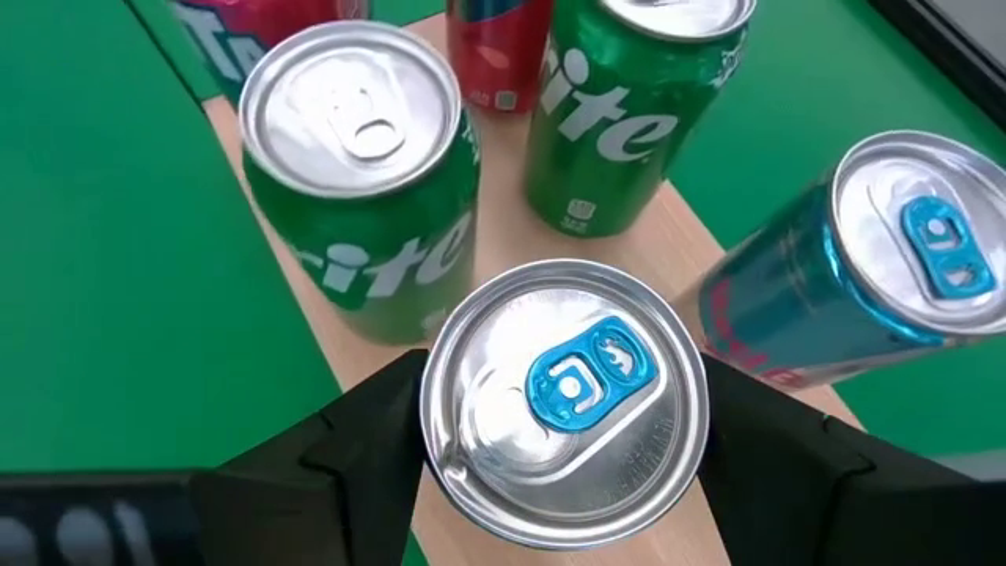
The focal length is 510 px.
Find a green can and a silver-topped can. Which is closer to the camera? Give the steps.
Green can: pixel (357, 135), depth ≈ 12.4 cm
Silver-topped can: pixel (563, 398), depth ≈ 8.8 cm
Depths: 8.8 < 12.4
Answer: silver-topped can
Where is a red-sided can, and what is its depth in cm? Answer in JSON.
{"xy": [497, 29], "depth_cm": 21.4}
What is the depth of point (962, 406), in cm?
24.2
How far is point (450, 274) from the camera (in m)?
0.171
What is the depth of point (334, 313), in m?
0.234
